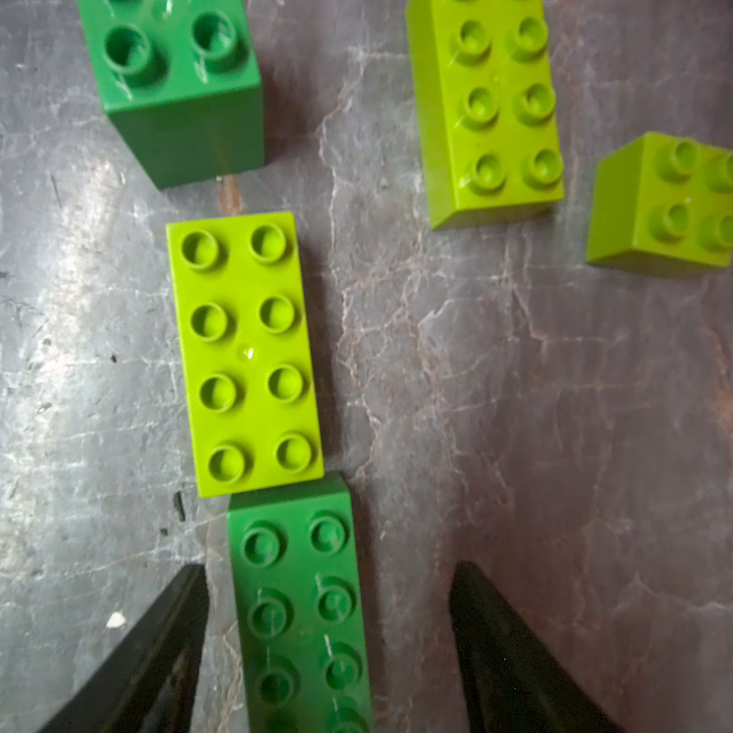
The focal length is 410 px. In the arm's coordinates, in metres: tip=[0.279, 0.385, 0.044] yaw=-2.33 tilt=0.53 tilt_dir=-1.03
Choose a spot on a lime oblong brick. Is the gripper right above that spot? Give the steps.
Lime oblong brick: at (247, 352)
Spot straight below the gripper: (318, 568)
Offset right in the image ≈ -0.019 m
Offset up in the image ≈ 0.052 m
Image right, in the arm's axes = (cos(yaw), sin(yaw)) = (cos(-2.33), sin(-2.33)) = (-0.688, -0.725)
Image up, in the arm's axes = (-sin(yaw), cos(yaw)) = (0.725, -0.688)
Move = offset right × image right + offset up × image up = -0.019 × (-0.688, -0.725) + 0.052 × (0.725, -0.688) = (0.051, -0.022) m
Goal = tip + move = (0.279, 0.385) + (0.051, -0.022) = (0.330, 0.363) m
Length of the move = √(0.051² + (-0.022)²) = 0.056 m
Lined up (within 0.02 m)? 0.056 ≥ 0.02, so no
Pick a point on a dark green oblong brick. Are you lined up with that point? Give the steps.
Dark green oblong brick: at (301, 609)
Spot straight below the gripper: (318, 568)
Offset right in the image ≈ -0.005 m
Offset up in the image ≈ -0.010 m
Image right, in the arm's axes = (cos(yaw), sin(yaw)) = (cos(-2.33), sin(-2.33)) = (-0.688, -0.725)
Image up, in the arm's axes = (-sin(yaw), cos(yaw)) = (0.725, -0.688)
Move = offset right × image right + offset up × image up = -0.005 × (-0.688, -0.725) + (-0.010) × (0.725, -0.688) = (-0.004, 0.011) m
Goal = tip + move = (0.279, 0.385) + (-0.004, 0.011) = (0.275, 0.396) m
Length of the move = √((-0.004)² + 0.011²) = 0.012 m
Lined up (within 0.02 m)? 0.012 < 0.02, so yes
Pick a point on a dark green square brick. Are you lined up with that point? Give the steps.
Dark green square brick: at (178, 71)
Spot straight below the gripper: (318, 568)
Offset right in the image ≈ -0.033 m
Offset up in the image ≈ 0.102 m
Image right, in the arm's axes = (cos(yaw), sin(yaw)) = (cos(-2.33), sin(-2.33)) = (-0.688, -0.725)
Image up, in the arm's axes = (-sin(yaw), cos(yaw)) = (0.725, -0.688)
Move = offset right × image right + offset up × image up = -0.033 × (-0.688, -0.725) + 0.102 × (0.725, -0.688) = (0.097, -0.046) m
Goal = tip + move = (0.279, 0.385) + (0.097, -0.046) = (0.376, 0.339) m
Length of the move = √(0.097² + (-0.046)²) = 0.107 m
Lined up (within 0.02 m)? 0.107 ≥ 0.02, so no
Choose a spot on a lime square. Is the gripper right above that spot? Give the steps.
Lime square: at (672, 205)
Spot straight below the gripper: (318, 568)
Offset right in the image ≈ 0.094 m
Offset up in the image ≈ 0.091 m
Image right, in the arm's axes = (cos(yaw), sin(yaw)) = (cos(-2.33), sin(-2.33)) = (-0.688, -0.725)
Image up, in the arm's axes = (-sin(yaw), cos(yaw)) = (0.725, -0.688)
Move = offset right × image right + offset up × image up = 0.094 × (-0.688, -0.725) + 0.091 × (0.725, -0.688) = (0.001, -0.131) m
Goal = tip + move = (0.279, 0.385) + (0.001, -0.131) = (0.280, 0.254) m
Length of the move = √(0.001² + (-0.131)²) = 0.131 m
Lined up (within 0.02 m)? 0.131 ≥ 0.02, so no
